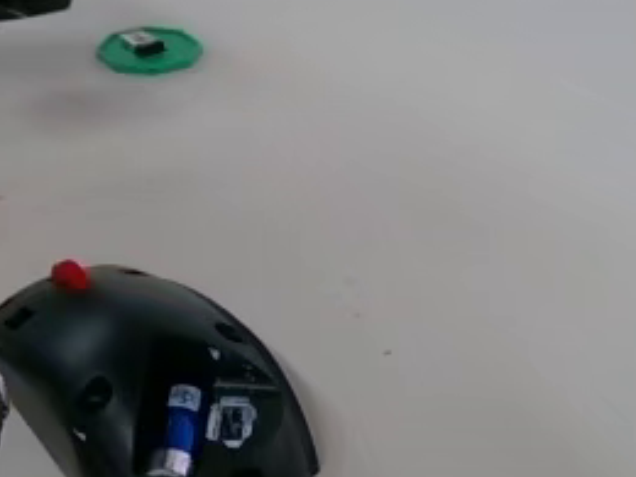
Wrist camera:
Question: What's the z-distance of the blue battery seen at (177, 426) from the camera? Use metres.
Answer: Approximately 0.220 metres.

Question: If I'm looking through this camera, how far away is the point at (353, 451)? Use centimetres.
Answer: I'd say 24.4 centimetres.

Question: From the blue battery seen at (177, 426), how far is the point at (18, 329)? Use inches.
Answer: Roughly 2.3 inches.

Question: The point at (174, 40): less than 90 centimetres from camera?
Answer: yes

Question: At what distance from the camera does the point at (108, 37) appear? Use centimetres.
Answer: That's 45.7 centimetres.

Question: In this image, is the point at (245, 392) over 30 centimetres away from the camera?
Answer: no

